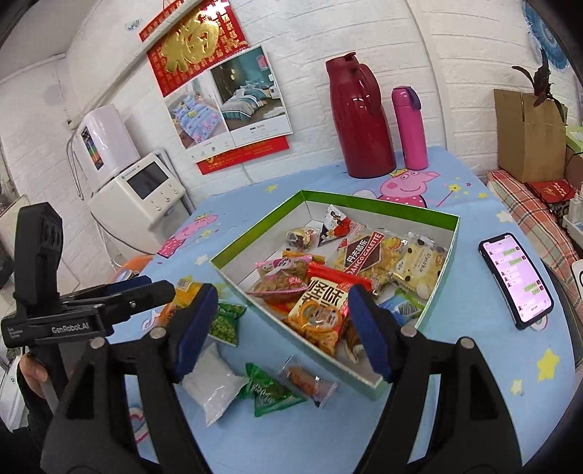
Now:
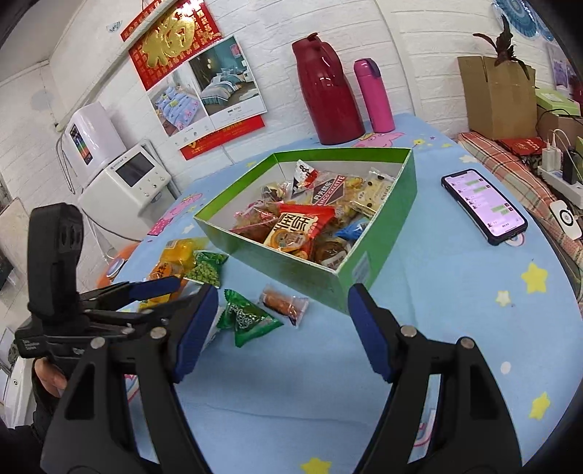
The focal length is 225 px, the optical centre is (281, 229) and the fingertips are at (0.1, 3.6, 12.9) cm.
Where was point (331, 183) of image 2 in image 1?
[367, 242]
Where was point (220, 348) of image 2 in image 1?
[238, 415]
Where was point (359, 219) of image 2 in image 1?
[393, 291]
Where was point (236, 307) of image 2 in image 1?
[259, 387]
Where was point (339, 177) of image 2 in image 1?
[375, 235]
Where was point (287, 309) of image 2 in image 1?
[313, 390]
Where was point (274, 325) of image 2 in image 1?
[297, 402]
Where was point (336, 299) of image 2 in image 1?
[367, 391]
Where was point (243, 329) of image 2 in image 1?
[265, 405]
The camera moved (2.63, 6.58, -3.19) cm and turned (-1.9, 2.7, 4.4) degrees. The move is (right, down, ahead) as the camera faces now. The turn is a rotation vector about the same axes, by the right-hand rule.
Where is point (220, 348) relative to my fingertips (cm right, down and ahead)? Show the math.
Same point in image 1: (238, 415)
Lens distortion: too large to triangulate
Estimated depth ≈ 21.5 cm
Right of the camera ≈ -6.6 cm
Down from the camera ≈ 13.1 cm
Offset = (right, down, depth) − fingertips = (-6.6, 13.1, 21.5) − (0.1, 3.6, 12.9) = (-6.7, 9.5, 8.6) cm
Would closing now pinch that exact spot? no
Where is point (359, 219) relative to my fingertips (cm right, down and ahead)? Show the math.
Same point in image 1: (393, 291)
Lens distortion: too large to triangulate
Estimated depth ≈ 24.5 cm
Right of the camera ≈ 8.9 cm
Down from the camera ≈ -1.1 cm
Offset = (right, down, depth) − fingertips = (8.9, -1.1, 24.5) − (0.1, 3.6, 12.9) = (8.8, -4.7, 11.6) cm
Would closing now pinch that exact spot? no
